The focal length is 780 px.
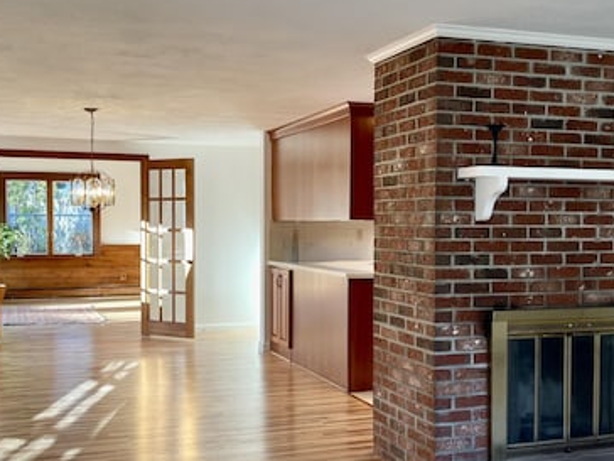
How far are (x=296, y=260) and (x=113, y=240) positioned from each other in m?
6.20

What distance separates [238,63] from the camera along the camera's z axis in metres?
4.58

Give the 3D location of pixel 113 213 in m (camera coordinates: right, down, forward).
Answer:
(-3.24, -0.28, 13.26)

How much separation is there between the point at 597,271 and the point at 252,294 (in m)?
5.92

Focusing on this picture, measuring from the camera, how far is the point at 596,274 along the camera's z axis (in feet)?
13.4

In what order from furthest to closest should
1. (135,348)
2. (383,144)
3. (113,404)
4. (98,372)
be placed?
(135,348) → (98,372) → (113,404) → (383,144)

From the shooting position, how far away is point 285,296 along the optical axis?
24.2ft

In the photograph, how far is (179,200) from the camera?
8.95 metres

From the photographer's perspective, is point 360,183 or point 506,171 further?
point 360,183

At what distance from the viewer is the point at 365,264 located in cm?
713

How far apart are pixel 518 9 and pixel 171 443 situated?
306 cm

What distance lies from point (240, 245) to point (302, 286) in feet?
8.29

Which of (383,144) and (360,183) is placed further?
(360,183)

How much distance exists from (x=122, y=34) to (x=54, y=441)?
2420 mm

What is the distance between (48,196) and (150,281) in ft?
15.6

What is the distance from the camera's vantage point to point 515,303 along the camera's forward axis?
12.9ft

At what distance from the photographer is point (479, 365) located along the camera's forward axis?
152 inches

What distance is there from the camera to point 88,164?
13.0 meters

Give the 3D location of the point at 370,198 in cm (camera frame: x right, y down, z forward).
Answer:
(50, -25, 617)

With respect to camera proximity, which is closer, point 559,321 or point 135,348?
point 559,321

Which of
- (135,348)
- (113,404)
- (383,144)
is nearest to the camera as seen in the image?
(383,144)

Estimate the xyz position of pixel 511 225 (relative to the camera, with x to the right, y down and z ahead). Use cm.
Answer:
(103, -3, 392)

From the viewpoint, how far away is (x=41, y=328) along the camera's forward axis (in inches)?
378
